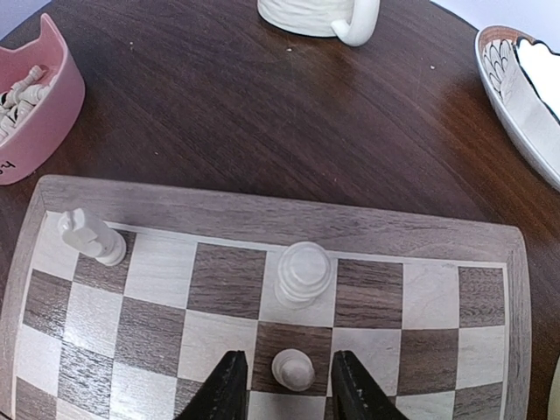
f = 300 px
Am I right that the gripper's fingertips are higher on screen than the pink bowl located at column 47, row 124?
No
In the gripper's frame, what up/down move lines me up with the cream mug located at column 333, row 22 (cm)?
Up: 14.0 cm
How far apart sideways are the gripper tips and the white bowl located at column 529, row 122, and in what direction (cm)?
Right: 17.3 cm
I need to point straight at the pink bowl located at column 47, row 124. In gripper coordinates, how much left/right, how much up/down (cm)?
Left: 16.4 cm and up: 7.8 cm
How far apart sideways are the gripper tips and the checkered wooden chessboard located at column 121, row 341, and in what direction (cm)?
Left: 7.3 cm
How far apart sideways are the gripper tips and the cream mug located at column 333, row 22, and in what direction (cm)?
Right: 3.7 cm
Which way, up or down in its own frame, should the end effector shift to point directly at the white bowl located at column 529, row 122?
Up
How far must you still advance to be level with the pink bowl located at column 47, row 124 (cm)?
9.9 cm
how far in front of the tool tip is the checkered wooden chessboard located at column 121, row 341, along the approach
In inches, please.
0.5 in
